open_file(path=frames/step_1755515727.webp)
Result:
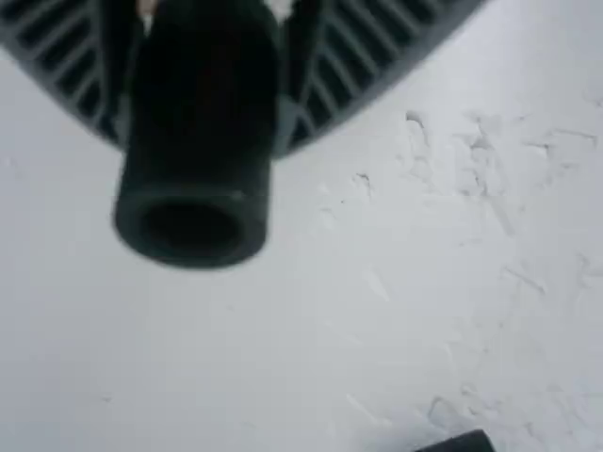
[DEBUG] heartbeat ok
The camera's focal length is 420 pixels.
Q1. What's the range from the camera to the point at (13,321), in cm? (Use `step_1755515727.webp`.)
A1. 23.8 cm

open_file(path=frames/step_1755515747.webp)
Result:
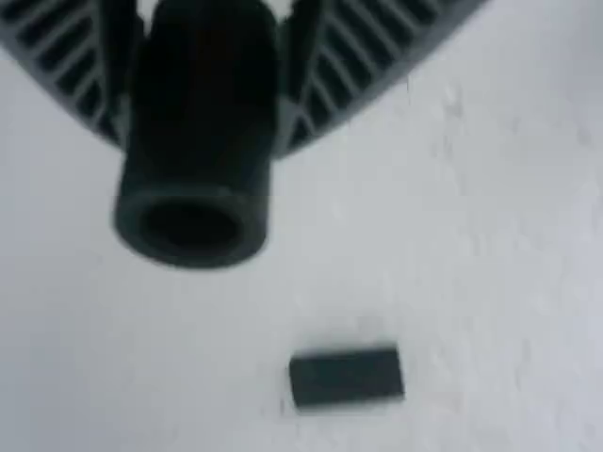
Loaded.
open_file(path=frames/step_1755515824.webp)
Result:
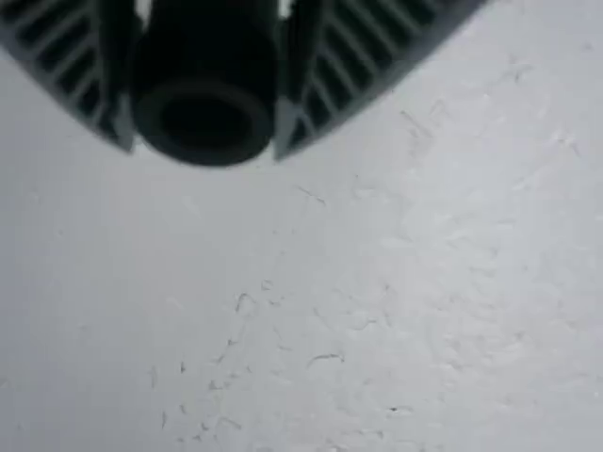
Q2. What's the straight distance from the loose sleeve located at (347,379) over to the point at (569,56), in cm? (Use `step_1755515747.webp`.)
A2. 27.4 cm

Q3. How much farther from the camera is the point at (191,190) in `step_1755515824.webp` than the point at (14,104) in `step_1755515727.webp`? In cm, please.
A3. 5.3 cm

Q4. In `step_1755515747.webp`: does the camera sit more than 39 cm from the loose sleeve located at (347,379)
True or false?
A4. false

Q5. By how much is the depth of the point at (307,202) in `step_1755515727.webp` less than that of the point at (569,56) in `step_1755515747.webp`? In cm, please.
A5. 6.5 cm

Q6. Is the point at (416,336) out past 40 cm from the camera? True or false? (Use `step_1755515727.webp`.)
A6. false

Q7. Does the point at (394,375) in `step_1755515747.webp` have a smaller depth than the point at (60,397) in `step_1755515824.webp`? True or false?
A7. true

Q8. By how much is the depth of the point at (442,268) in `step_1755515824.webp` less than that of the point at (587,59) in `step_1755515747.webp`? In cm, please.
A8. 4.1 cm

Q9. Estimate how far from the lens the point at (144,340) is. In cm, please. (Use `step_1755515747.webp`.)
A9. 26.0 cm

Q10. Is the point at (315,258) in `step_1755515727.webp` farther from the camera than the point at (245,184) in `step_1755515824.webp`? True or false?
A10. false

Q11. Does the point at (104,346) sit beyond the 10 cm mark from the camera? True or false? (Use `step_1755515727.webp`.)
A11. true

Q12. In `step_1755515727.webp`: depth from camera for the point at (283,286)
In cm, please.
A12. 23.9 cm

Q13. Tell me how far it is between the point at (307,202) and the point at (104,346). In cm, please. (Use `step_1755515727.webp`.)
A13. 14.0 cm

